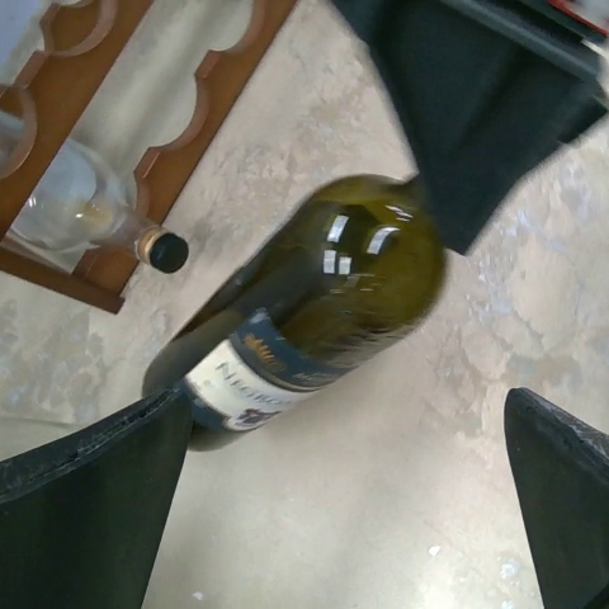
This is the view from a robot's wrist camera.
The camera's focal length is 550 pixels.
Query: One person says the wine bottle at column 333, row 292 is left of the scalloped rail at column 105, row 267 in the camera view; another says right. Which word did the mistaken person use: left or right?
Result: left
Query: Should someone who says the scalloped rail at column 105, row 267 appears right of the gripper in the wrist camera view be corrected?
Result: yes
